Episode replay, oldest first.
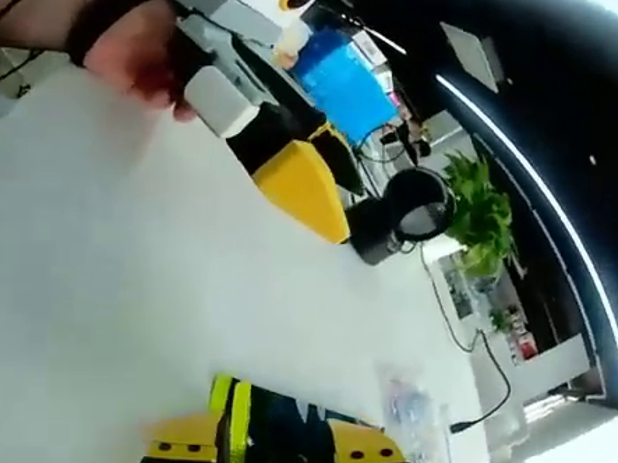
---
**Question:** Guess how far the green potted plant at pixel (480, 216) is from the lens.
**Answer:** 689 millimetres

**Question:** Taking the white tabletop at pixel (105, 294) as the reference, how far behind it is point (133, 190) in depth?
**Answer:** 39 millimetres

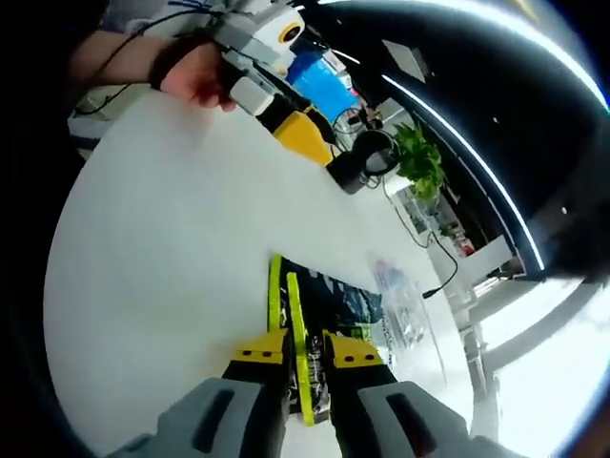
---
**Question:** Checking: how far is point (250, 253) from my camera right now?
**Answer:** 144 millimetres

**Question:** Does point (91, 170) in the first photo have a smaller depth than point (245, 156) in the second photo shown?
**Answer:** Yes

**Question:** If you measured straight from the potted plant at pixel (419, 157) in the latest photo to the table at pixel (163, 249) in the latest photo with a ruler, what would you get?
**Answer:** 832 millimetres

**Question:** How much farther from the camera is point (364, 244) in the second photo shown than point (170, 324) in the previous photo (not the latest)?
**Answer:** 193 millimetres

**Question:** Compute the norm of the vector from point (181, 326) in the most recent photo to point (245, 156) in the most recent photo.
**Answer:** 178 millimetres

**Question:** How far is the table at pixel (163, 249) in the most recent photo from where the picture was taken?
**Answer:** 93 millimetres

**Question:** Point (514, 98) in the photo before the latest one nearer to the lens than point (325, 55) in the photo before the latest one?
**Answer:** No

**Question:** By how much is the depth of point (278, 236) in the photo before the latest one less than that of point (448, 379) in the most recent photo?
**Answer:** 102 millimetres

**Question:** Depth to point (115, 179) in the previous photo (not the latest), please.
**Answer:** 133 millimetres

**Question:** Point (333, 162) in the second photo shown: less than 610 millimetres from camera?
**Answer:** Yes

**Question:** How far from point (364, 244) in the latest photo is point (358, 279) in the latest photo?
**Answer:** 84 millimetres

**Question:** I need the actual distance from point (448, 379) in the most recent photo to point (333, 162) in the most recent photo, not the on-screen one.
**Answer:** 592 millimetres

